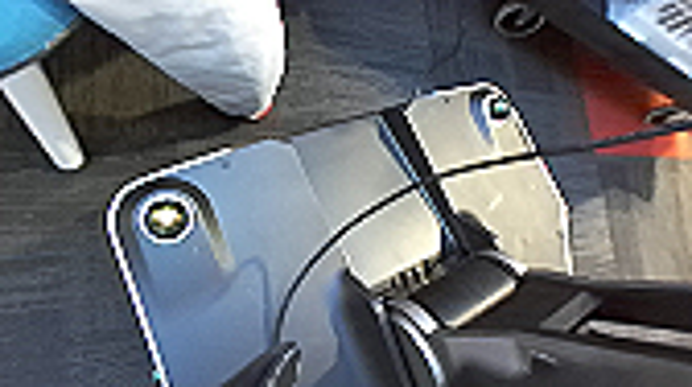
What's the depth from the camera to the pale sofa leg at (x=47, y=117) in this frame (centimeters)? 50.3 centimeters
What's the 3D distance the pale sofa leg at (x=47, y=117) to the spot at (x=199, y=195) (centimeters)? 27.7 centimeters
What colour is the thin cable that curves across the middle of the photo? Black
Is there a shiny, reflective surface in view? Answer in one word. Yes
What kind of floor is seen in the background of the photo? A wood-look floor
